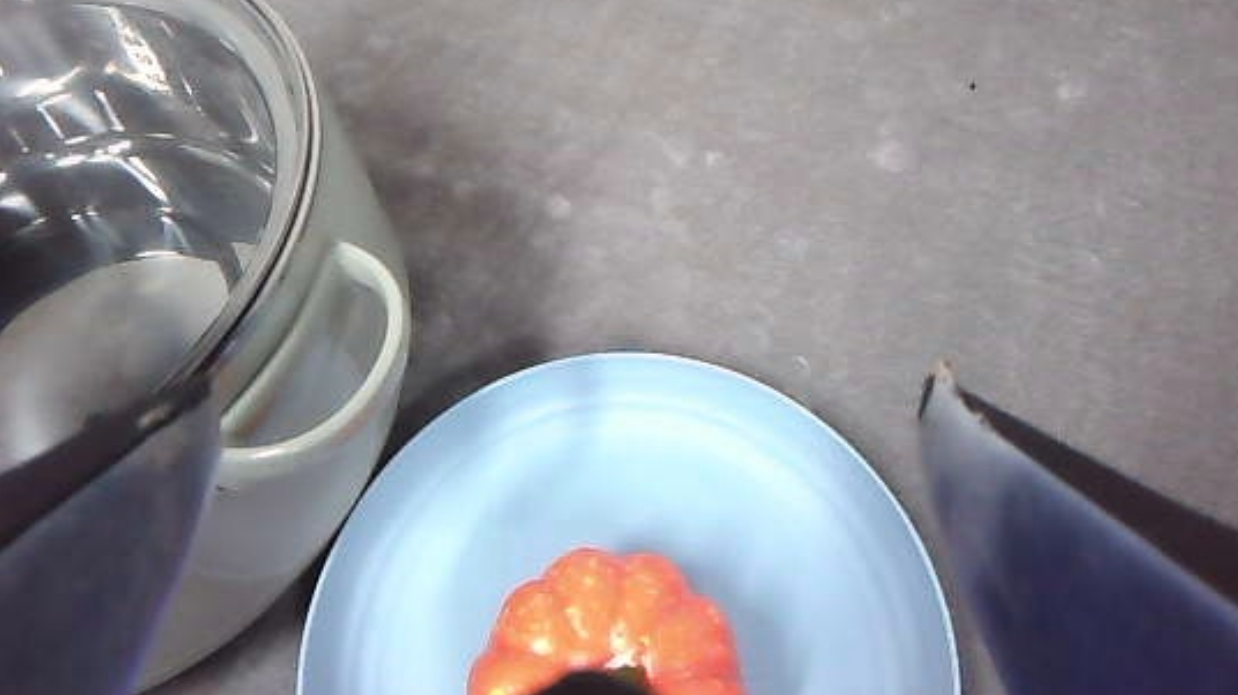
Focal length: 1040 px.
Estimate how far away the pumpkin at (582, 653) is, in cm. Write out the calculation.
Real size ≈ 7.1 cm
Endpoints: (481, 653), (735, 653)
Size in the image = 735 - 481 = 254 px
Depth = focal length · real size / size in the image = 1040 · 7.1 / 254 = 29.1 cm
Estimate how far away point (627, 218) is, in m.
0.442
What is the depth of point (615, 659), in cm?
28.3
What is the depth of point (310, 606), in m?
0.361
